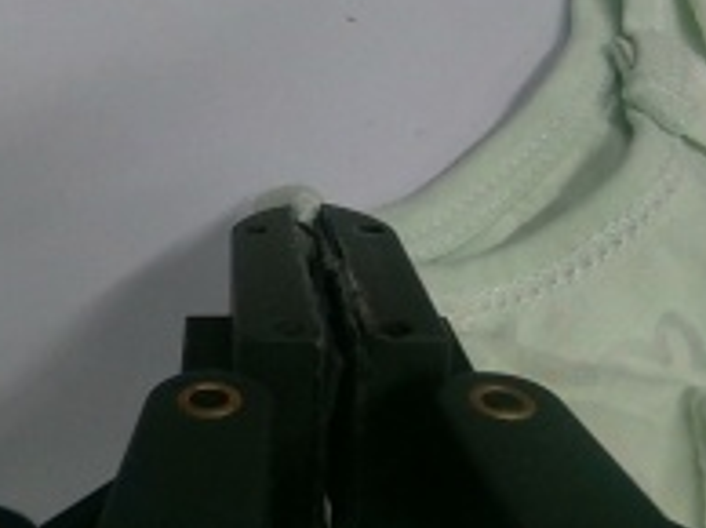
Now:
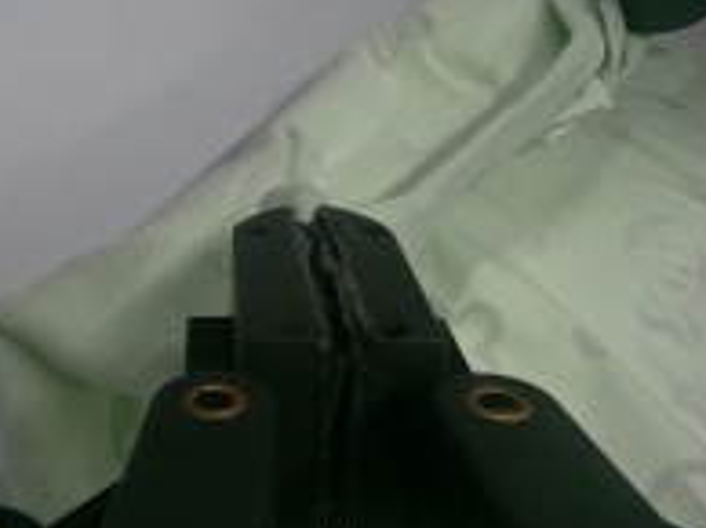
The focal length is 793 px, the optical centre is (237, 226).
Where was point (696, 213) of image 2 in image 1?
out of view
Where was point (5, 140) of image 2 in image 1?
hidden
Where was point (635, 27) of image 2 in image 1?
moved
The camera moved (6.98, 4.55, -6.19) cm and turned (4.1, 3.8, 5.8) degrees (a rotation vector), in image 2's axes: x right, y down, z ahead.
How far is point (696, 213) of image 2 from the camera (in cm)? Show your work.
Same point in image 1: out of view, so can't triangulate
Estimated depth ≈ 19.3 cm
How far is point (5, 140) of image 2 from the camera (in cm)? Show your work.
Same point in image 1: hidden, so can't triangulate
Estimated depth ≈ 17.2 cm
